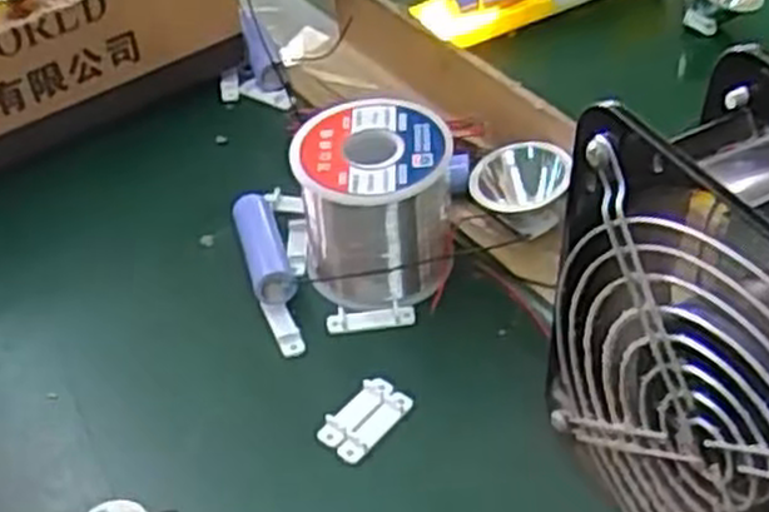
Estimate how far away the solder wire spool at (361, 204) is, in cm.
42.4
